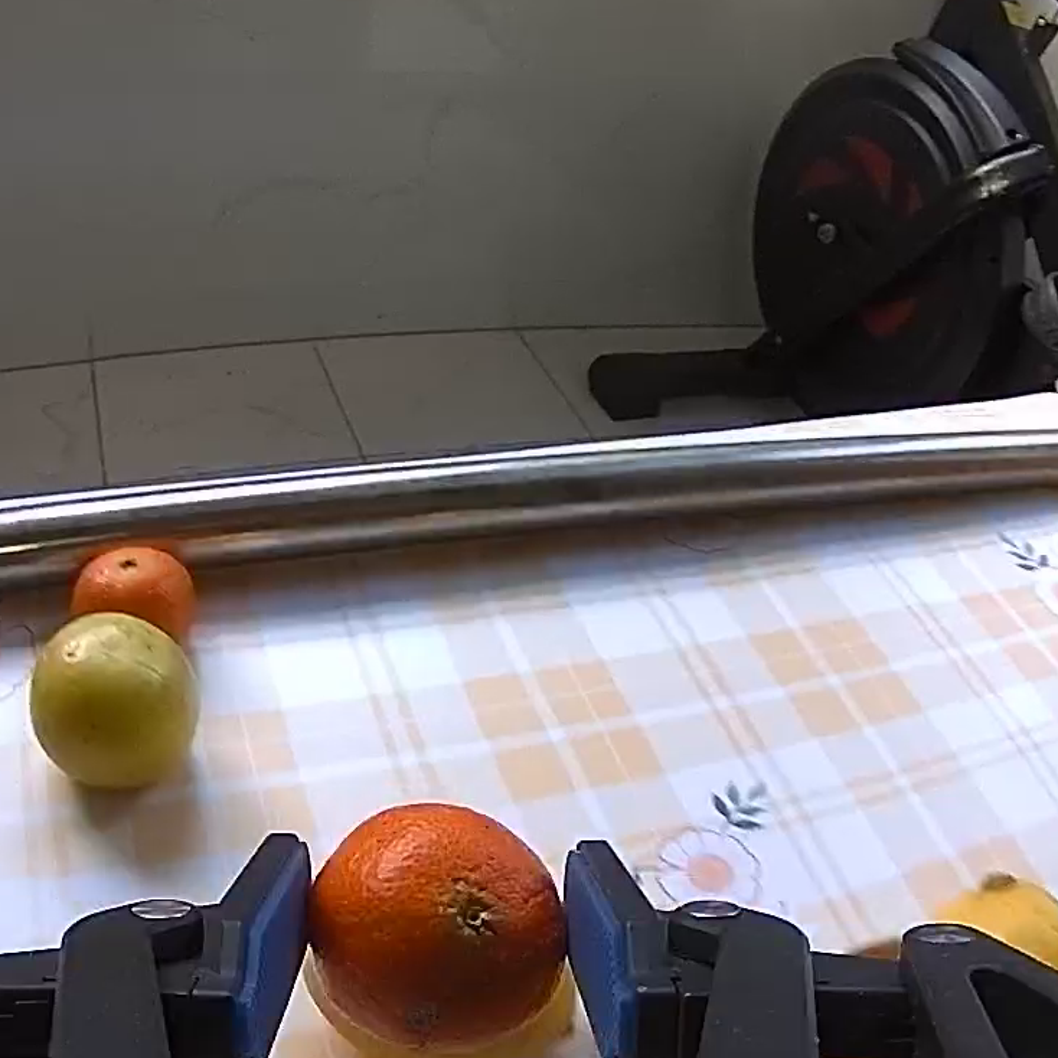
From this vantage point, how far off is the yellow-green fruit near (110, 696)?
about 270 mm

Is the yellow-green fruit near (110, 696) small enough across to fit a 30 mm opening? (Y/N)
N

